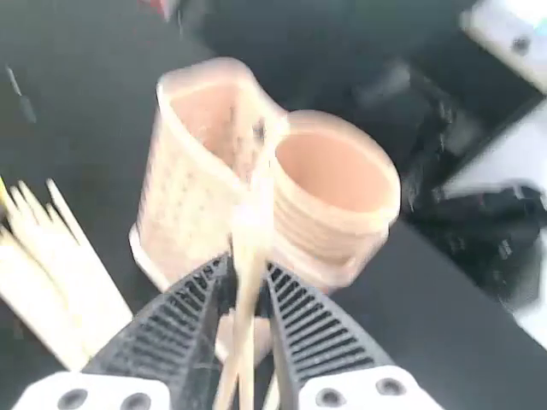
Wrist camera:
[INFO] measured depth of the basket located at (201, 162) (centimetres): 22
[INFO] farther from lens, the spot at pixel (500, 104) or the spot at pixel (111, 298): spot at pixel (500, 104)
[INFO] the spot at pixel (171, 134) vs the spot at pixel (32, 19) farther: spot at pixel (32, 19)
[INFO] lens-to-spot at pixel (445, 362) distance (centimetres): 37
